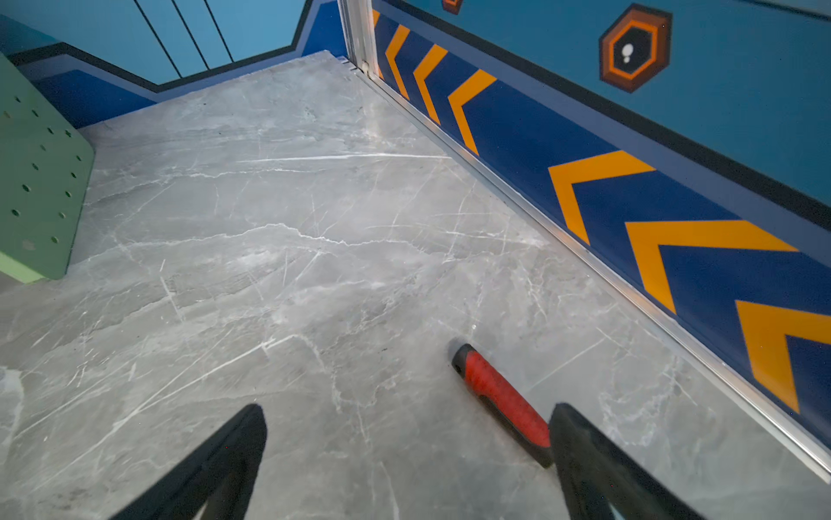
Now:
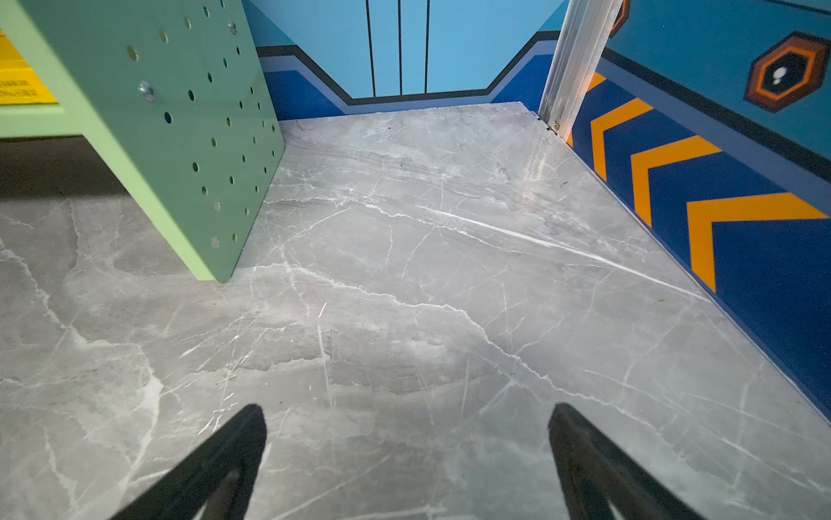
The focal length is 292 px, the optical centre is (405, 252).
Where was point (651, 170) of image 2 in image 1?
[426, 80]
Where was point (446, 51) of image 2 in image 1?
[233, 17]
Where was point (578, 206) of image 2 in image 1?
[370, 122]
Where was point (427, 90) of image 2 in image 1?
[234, 59]
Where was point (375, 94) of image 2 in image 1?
[181, 75]
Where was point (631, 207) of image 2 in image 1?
[427, 114]
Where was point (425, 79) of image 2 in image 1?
[227, 49]
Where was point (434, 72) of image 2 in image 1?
[233, 39]
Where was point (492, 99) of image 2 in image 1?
[301, 53]
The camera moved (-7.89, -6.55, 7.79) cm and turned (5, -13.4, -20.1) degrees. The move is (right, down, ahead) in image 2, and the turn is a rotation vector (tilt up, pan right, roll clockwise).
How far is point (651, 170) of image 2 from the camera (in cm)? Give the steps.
In image 1: (426, 80)
Lens distortion: small, but non-square pixels can throw off triangulation
Depth by eye ≈ 31.7 cm
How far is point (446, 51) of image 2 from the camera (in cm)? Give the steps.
In image 1: (233, 17)
Lens distortion: small, but non-square pixels can throw off triangulation
Depth by eye ≈ 38.3 cm
